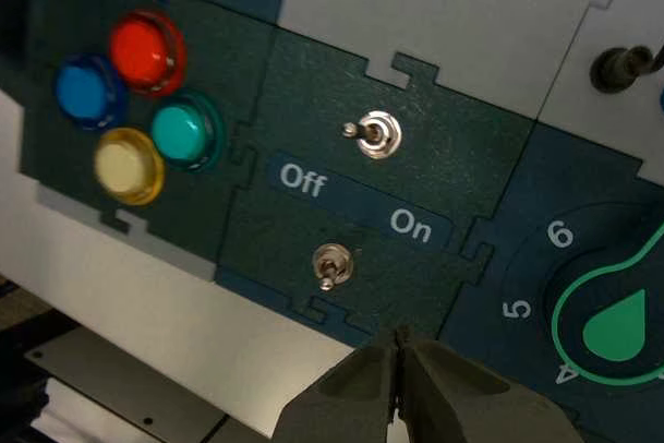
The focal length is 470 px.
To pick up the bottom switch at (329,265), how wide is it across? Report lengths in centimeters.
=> 1.7 cm
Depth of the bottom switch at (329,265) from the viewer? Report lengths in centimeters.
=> 18.7 cm
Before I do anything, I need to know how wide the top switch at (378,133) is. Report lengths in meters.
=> 0.017 m
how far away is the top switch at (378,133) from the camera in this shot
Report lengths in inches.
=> 6.7 in
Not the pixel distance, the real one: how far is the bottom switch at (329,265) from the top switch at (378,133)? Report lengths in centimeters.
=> 5.5 cm
